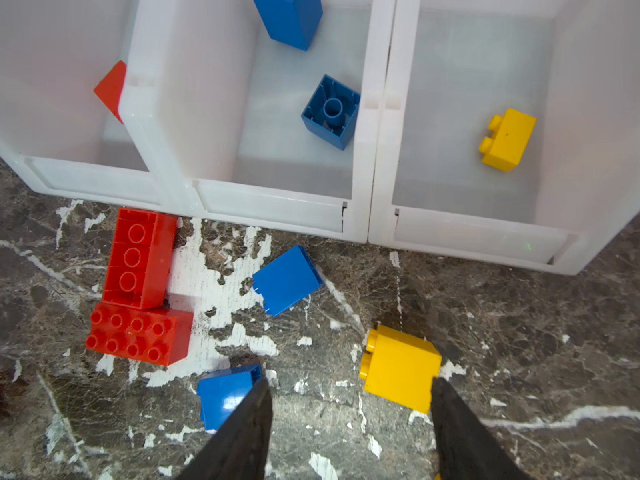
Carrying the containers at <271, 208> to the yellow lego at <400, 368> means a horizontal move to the right in the frame.
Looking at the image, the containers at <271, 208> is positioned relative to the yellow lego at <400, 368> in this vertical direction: up.
